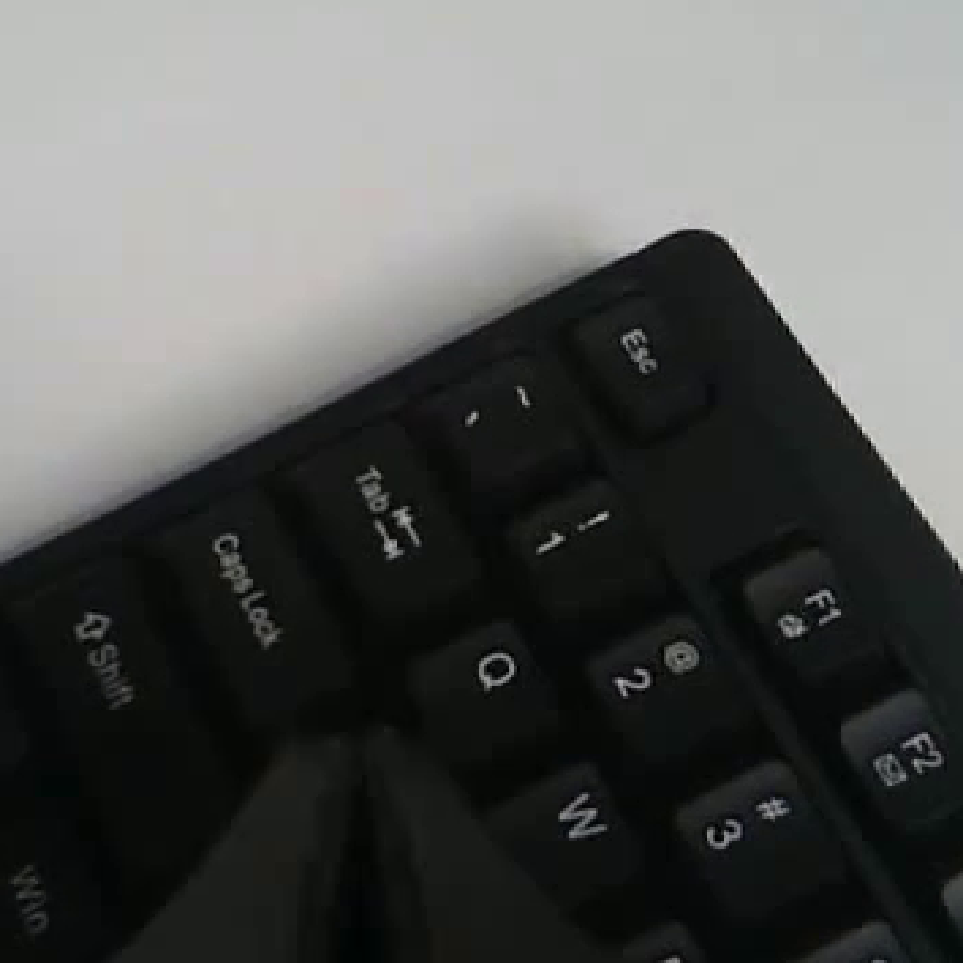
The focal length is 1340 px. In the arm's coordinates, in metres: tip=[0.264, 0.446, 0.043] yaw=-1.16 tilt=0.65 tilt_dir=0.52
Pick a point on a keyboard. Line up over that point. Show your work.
Keyboard: at (597, 550)
Going straight down, the gripper lands at: (375, 907)
Offset right in the image: about 0.027 m
Offset up in the image: about 0.041 m
Image right, in the arm's axes = (cos(yaw), sin(yaw)) = (cos(-1.16), sin(-1.16)) = (0.399, -0.917)
Image up, in the arm's axes = (-sin(yaw), cos(yaw)) = (0.917, 0.399)
Move = offset right * image right + offset up * image up = 0.027 * (0.399, -0.917) + 0.041 * (0.917, 0.399) = (0.048, -0.008) m
Target = tip + move = (0.264, 0.446) + (0.048, -0.008) = (0.312, 0.438) m
Distance to move = sqrt(0.048^2 + (-0.008)^2) = 0.049 m
Lined up before the move (within 0.02 m)? 0.049 >= 0.02, so no
